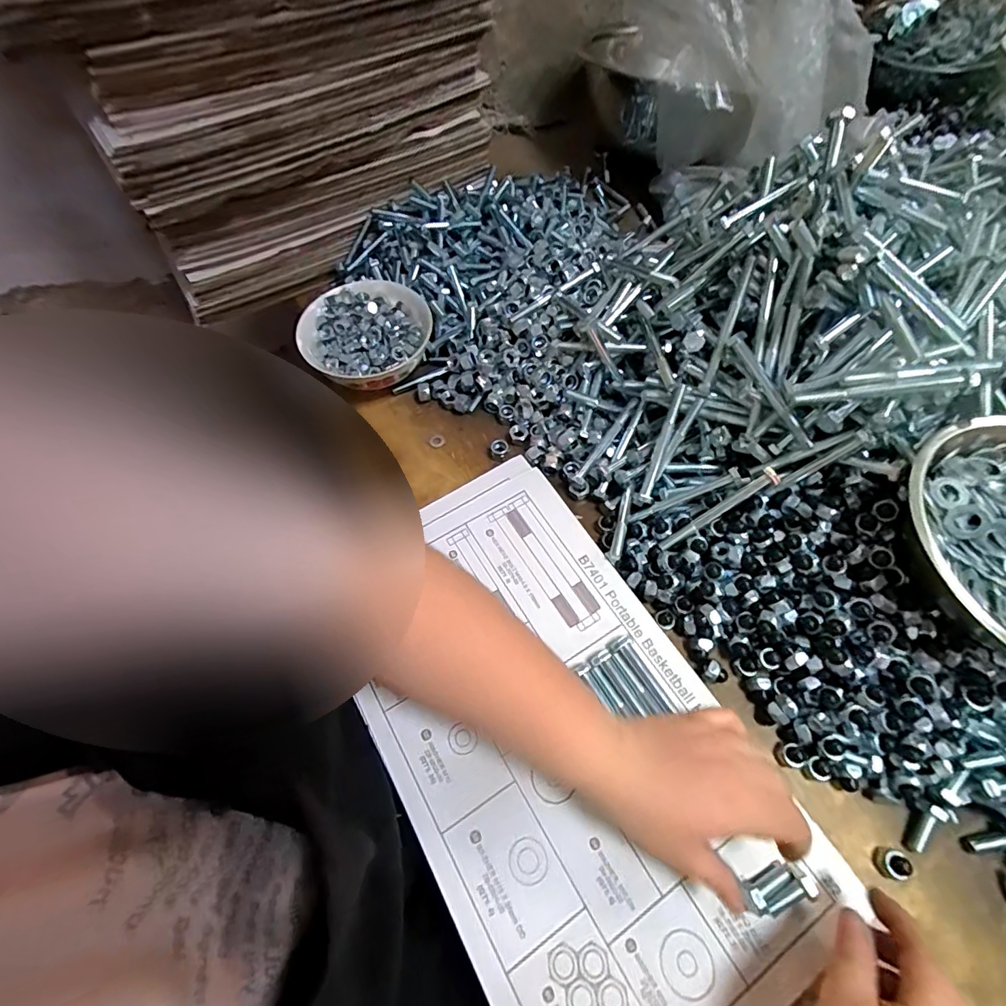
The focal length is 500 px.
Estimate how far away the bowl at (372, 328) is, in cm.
51.4
